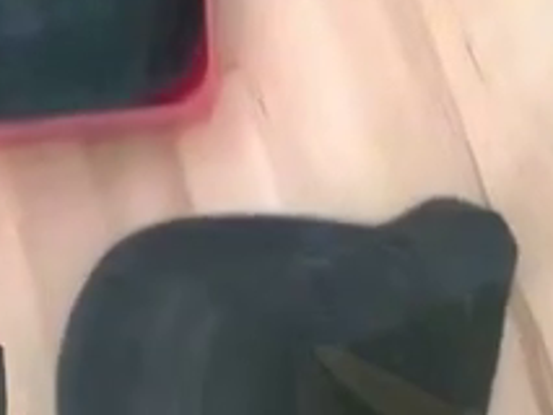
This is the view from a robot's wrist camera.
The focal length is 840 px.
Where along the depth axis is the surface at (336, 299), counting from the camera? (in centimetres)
38.6 cm
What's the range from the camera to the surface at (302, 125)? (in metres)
0.444 m
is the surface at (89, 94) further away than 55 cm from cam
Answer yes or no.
no
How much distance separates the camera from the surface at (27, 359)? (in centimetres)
43.6 cm
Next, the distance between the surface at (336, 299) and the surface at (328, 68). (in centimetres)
12.7 cm
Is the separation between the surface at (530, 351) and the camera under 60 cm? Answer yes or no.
yes
